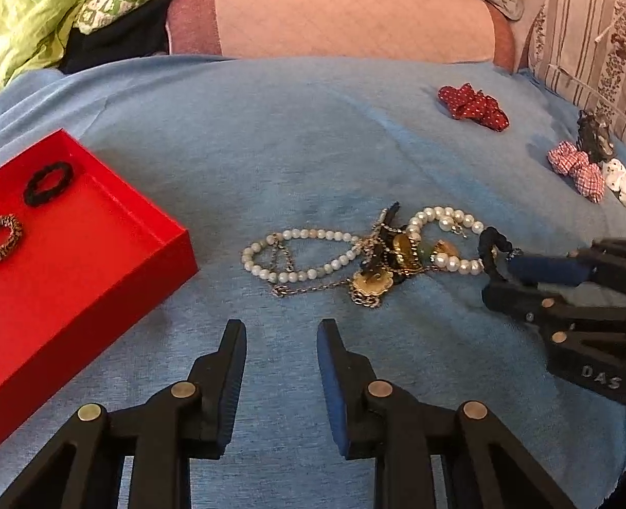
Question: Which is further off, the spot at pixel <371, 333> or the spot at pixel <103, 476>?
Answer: Looks like the spot at pixel <371, 333>.

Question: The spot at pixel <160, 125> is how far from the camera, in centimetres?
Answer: Estimated at 29.7 cm.

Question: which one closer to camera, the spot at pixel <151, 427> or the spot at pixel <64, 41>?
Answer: The spot at pixel <151, 427>, I think.

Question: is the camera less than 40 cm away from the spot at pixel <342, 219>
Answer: Yep.

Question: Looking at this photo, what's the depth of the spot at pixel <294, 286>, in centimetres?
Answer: It's 18.1 cm away.

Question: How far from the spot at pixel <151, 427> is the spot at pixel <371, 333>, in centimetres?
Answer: Just about 12.5 cm.

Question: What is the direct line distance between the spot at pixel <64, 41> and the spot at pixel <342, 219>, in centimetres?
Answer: It comes to 68.6 cm.

